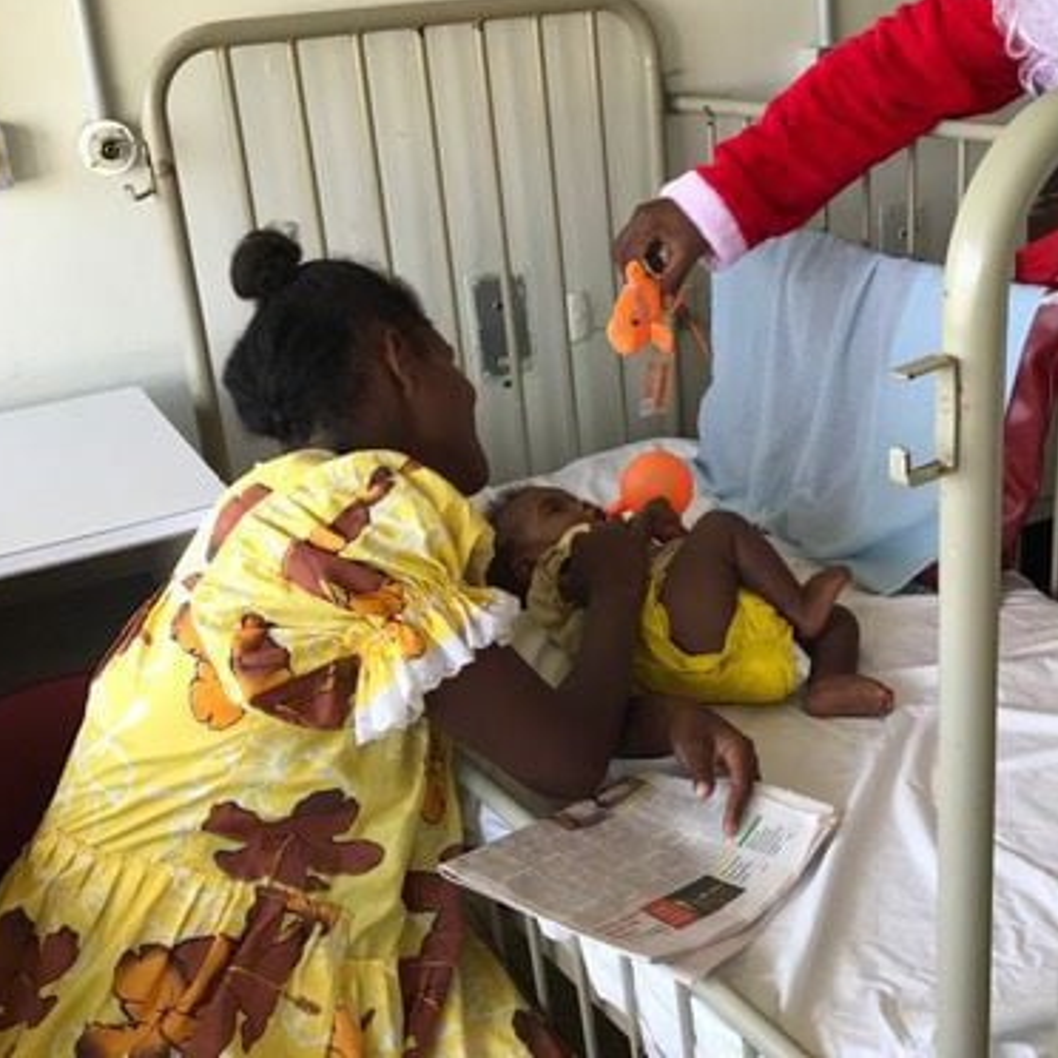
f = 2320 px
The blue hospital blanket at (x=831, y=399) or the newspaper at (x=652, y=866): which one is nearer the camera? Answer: The newspaper
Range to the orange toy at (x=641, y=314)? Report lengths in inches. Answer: 109.0in
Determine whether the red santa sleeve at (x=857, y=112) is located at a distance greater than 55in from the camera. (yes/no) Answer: Yes
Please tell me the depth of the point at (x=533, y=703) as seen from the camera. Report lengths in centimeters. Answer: 217.4cm
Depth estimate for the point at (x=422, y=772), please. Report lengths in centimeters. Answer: 227.5cm
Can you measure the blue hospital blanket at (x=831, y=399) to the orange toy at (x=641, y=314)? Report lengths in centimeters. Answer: 28.4cm
